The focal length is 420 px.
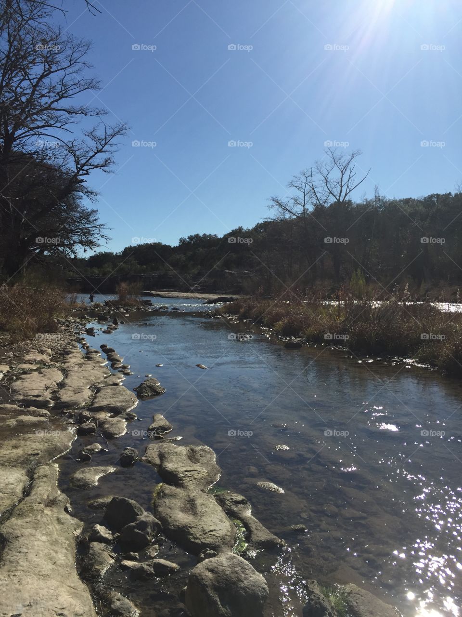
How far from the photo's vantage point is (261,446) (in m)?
4.56

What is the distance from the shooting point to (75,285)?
26.2 metres

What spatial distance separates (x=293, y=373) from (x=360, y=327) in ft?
10.9

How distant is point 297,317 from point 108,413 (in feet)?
31.0

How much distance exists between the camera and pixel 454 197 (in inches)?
1551

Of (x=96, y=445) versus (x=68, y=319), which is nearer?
(x=96, y=445)

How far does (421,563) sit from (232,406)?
11.6 ft

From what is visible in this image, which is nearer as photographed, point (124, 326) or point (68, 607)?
point (68, 607)

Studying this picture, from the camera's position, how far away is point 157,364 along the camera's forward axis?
29.4 ft

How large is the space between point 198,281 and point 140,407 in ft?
143

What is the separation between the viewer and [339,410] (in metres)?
5.88

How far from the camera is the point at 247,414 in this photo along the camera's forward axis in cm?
566

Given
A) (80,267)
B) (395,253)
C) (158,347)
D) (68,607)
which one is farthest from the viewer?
(395,253)

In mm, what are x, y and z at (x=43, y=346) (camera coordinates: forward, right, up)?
(9758, -4316, -868)

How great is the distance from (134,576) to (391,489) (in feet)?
7.35

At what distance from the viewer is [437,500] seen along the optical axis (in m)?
3.42

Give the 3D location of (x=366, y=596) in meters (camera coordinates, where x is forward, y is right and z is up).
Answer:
(2.36, 0.75, -1.60)

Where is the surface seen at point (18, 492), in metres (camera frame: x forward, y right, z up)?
(3.15, -1.58, -1.37)

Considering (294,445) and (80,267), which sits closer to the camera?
(294,445)

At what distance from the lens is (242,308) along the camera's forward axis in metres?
20.6

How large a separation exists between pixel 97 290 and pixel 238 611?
4933 centimetres

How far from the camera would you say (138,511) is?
2.98 meters

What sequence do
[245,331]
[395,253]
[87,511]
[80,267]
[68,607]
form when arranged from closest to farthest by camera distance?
[68,607], [87,511], [245,331], [80,267], [395,253]
